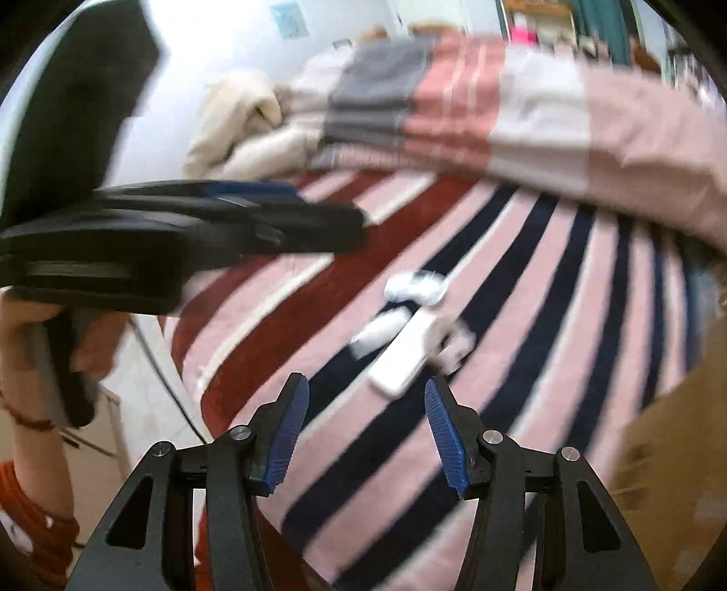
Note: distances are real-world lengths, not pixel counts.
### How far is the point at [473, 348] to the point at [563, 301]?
11.5 cm

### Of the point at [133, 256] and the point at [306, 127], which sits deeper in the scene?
the point at [306, 127]

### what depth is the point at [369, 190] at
44.9 cm

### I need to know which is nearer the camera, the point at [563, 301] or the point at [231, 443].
the point at [231, 443]

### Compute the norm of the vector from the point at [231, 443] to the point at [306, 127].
64.3 cm

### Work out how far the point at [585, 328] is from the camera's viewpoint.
20.7 cm

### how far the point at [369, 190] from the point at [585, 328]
38.7 cm

